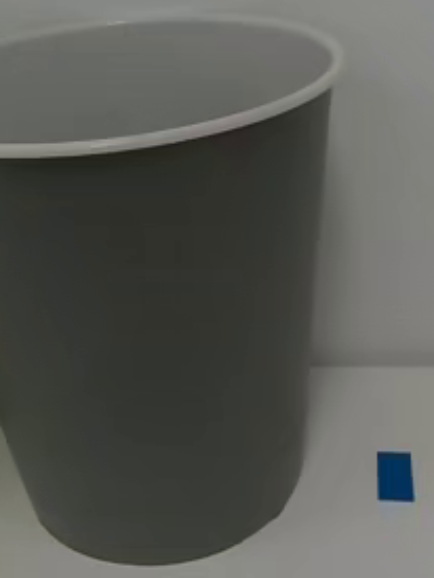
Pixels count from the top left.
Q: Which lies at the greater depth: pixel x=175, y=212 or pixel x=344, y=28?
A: Comparing how far pixel x=175, y=212 and pixel x=344, y=28 are from the camera, the farther is pixel x=344, y=28.
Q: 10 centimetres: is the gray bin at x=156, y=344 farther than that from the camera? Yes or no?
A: yes
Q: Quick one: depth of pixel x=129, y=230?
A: In camera coordinates, pixel x=129, y=230 has a depth of 30.5 centimetres.
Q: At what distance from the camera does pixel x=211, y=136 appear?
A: In this image, the depth of pixel x=211, y=136 is roughly 28.9 centimetres.
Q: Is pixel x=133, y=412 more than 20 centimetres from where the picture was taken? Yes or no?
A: yes
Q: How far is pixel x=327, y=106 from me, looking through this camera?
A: Pixel x=327, y=106 has a depth from the camera of 34.3 centimetres.
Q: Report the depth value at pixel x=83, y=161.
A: The depth of pixel x=83, y=161 is 28.3 centimetres.
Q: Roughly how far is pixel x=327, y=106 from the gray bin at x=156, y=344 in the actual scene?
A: distance from pixel x=327, y=106 to the gray bin at x=156, y=344 is roughly 12.1 centimetres
